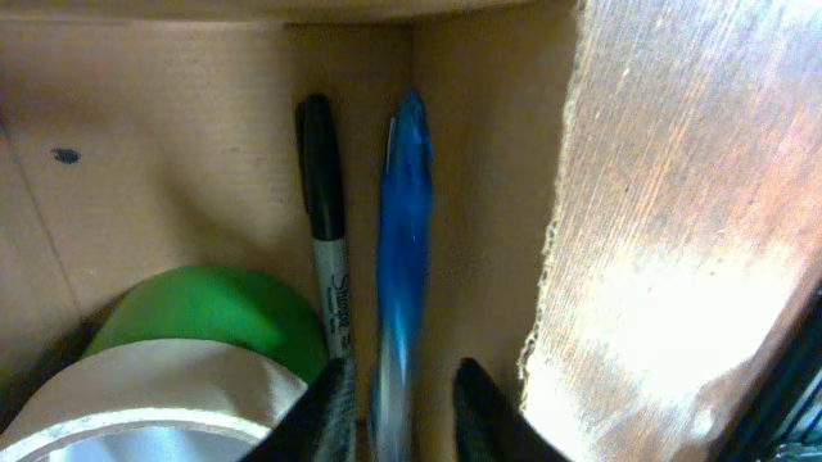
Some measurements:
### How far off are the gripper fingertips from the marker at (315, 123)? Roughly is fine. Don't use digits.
ninety millimetres

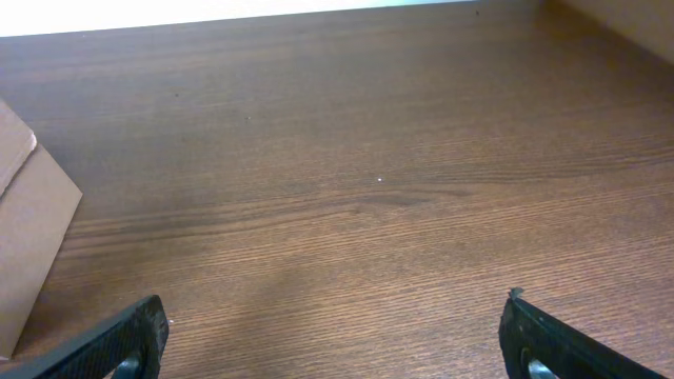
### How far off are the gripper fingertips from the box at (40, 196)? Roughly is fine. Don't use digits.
two hundred fifty-nine millimetres

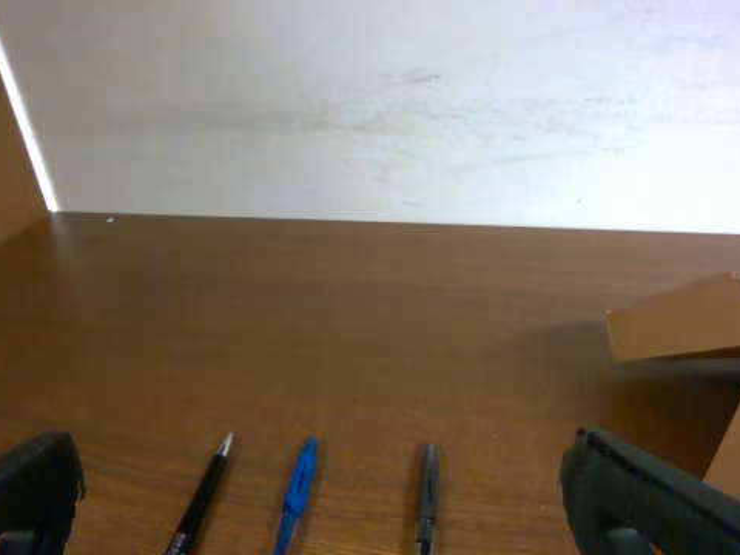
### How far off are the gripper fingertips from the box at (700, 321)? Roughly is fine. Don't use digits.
two hundred seventy-seven millimetres

